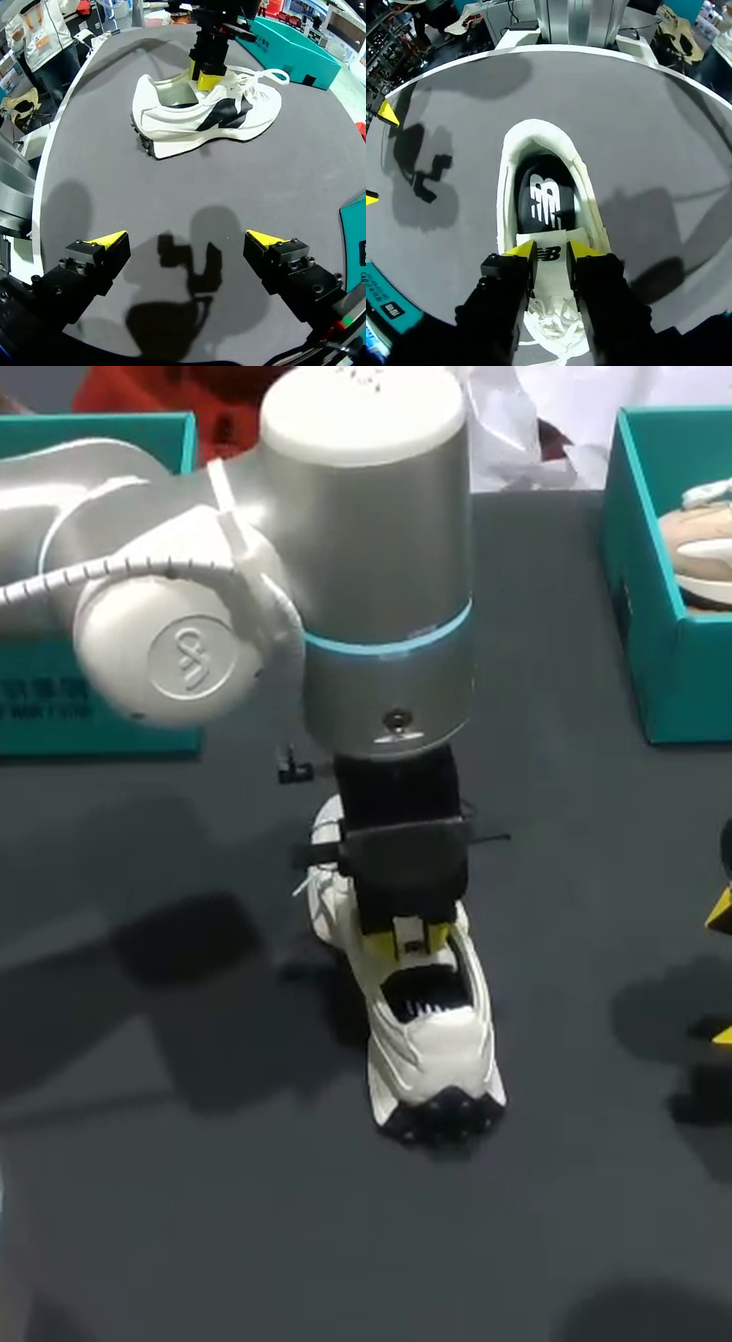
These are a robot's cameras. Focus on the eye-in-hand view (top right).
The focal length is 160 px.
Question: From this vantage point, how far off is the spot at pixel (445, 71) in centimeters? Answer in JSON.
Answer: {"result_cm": 28}

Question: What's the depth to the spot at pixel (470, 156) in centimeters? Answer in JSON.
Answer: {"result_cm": 23}

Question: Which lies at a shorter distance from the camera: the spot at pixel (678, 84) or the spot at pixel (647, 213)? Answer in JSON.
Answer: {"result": "spot at pixel (647, 213)"}

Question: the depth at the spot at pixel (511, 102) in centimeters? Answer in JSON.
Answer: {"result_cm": 24}

